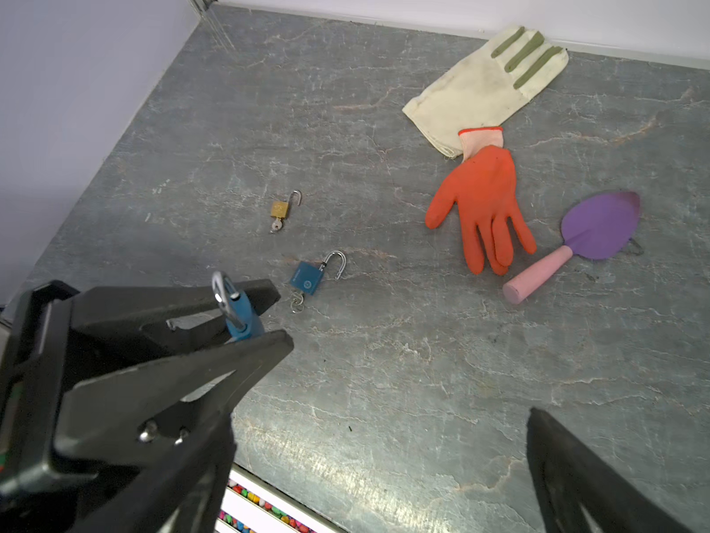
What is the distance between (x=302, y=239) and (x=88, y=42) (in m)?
0.538

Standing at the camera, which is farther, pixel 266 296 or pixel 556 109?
pixel 556 109

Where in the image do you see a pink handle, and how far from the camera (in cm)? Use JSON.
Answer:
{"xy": [538, 275], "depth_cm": 33.8}

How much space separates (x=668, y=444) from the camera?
11.44 inches

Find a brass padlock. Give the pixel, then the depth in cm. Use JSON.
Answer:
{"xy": [280, 210], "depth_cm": 47.5}

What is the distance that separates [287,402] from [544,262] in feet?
1.182

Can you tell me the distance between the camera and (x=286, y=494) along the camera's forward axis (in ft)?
1.211

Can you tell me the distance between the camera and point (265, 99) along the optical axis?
0.566 metres

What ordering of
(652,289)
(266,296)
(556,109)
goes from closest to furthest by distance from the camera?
1. (266,296)
2. (652,289)
3. (556,109)

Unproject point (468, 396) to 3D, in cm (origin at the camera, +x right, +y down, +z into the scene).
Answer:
(13.5, 14.3, 34.7)

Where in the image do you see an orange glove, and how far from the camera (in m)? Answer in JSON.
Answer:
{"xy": [483, 198], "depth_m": 0.390}

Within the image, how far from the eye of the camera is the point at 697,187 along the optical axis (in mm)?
349

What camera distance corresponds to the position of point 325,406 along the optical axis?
0.384 m

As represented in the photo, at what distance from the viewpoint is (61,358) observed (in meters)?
0.131

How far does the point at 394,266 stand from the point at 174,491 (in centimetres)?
35.3

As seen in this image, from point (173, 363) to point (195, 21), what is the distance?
2.798 ft

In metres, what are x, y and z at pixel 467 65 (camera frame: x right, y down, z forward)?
(0.187, -0.312, 0.471)

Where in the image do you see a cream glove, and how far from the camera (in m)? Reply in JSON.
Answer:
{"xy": [488, 88], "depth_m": 0.448}

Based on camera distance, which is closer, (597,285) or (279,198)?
(597,285)

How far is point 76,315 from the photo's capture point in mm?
139

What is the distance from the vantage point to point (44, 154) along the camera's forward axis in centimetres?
56.0
